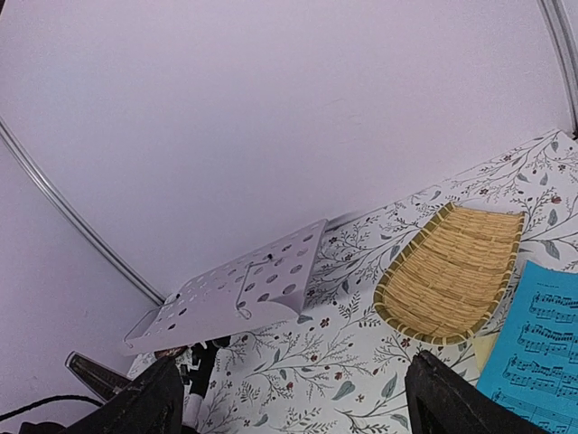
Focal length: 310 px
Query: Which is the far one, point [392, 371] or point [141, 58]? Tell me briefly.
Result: Looks like point [141, 58].
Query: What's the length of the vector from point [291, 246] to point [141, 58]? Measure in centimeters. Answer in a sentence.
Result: The distance is about 44.9 centimetres.
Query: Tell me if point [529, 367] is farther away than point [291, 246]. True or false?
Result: False.
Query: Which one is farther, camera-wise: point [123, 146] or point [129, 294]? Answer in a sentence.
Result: It would be point [129, 294].
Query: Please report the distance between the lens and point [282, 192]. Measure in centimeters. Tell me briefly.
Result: 60.4 centimetres, roughly.
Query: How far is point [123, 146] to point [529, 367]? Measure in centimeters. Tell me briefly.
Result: Close to 78.6 centimetres.
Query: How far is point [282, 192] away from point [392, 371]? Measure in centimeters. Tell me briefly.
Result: About 39.1 centimetres apart.
